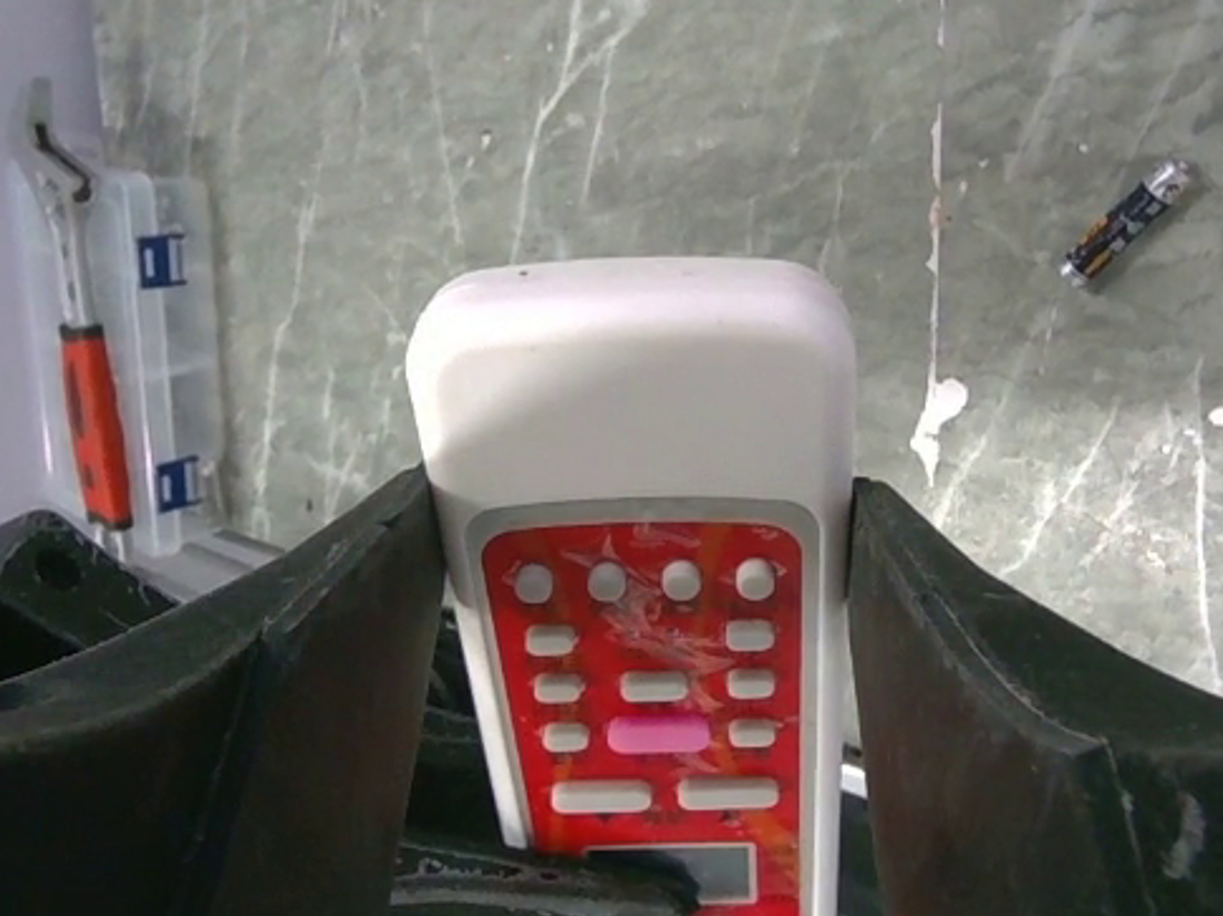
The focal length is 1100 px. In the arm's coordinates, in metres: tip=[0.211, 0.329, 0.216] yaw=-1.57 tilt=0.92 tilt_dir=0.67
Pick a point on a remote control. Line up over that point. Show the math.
Remote control: at (626, 384)
Going straight down, the gripper lands at: (645, 498)
Gap right in the picture ≈ 0.009 m
Gap up in the picture ≈ 0.020 m
Picture right, in the arm's axes = (cos(yaw), sin(yaw)) = (cos(-1.57), sin(-1.57)) = (0.001, -1.000)
Picture up, in the arm's axes = (-sin(yaw), cos(yaw)) = (1.000, 0.001)
Move = gap right × picture right + gap up × picture up = 0.009 × (0.001, -1.000) + 0.020 × (1.000, 0.001) = (0.020, -0.009) m
Goal = tip + move = (0.211, 0.329) + (0.020, -0.009) = (0.231, 0.320) m
Length of the move = √(0.020² + (-0.009)²) = 0.022 m
Lined up before the move (within 0.02 m)? 0.022 ≥ 0.02, so no
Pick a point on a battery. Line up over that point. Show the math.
Battery: at (1153, 195)
Going straight down, the gripper lands at: (645, 498)
Gap right in the picture ≈ 0.007 m
Gap up in the picture ≈ 0.034 m
Picture right, in the arm's axes = (cos(yaw), sin(yaw)) = (cos(-1.57), sin(-1.57)) = (0.001, -1.000)
Picture up, in the arm's axes = (-sin(yaw), cos(yaw)) = (1.000, 0.001)
Move = gap right × picture right + gap up × picture up = 0.007 × (0.001, -1.000) + 0.034 × (1.000, 0.001) = (0.034, -0.007) m
Goal = tip + move = (0.211, 0.329) + (0.034, -0.007) = (0.245, 0.322) m
Length of the move = √(0.034² + (-0.007)²) = 0.035 m
Lined up before the move (within 0.02 m)? 0.035 ≥ 0.02, so no
